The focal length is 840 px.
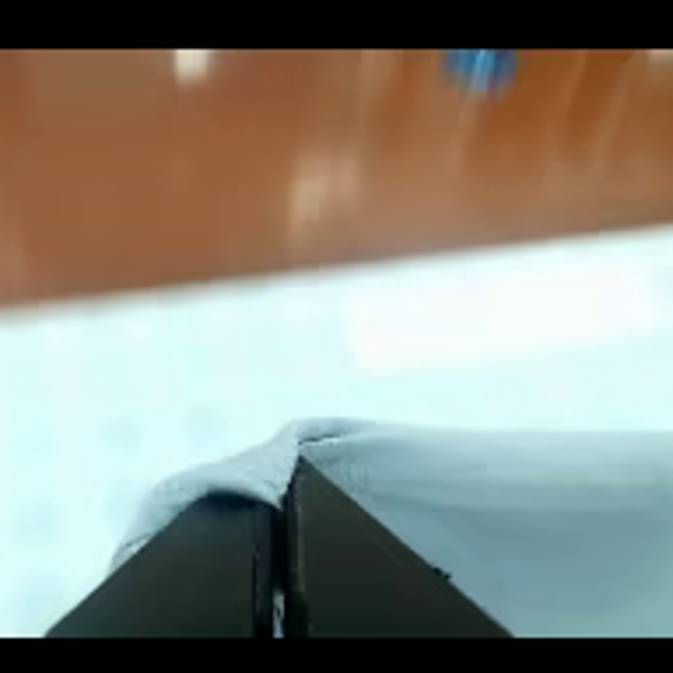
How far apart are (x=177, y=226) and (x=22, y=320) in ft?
0.616

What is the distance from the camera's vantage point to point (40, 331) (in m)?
0.776

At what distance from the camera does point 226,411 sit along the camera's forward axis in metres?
0.745

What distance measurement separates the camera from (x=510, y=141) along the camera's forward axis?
1010 millimetres

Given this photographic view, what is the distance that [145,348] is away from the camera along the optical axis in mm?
778

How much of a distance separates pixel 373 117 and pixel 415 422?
1.338 ft

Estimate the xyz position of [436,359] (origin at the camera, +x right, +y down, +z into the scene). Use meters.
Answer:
(0.095, 0.022, 0.812)

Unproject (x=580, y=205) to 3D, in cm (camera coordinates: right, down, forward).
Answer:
(27.3, -14.8, 96.7)

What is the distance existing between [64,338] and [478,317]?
0.403m

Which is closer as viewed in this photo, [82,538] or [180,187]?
[82,538]

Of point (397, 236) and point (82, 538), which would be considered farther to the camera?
point (397, 236)

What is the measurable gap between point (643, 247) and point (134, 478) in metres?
0.597

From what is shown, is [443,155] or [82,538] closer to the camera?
[82,538]

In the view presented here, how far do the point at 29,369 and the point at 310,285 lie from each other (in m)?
0.283

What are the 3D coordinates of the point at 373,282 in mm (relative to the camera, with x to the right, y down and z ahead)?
(37, -55, 864)

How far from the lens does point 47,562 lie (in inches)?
24.94

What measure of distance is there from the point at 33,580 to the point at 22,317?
26.7 cm

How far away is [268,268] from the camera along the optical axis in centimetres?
85.8

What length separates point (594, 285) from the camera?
0.894m

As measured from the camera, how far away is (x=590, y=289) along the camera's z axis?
2.917 feet

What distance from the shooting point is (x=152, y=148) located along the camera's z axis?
915mm
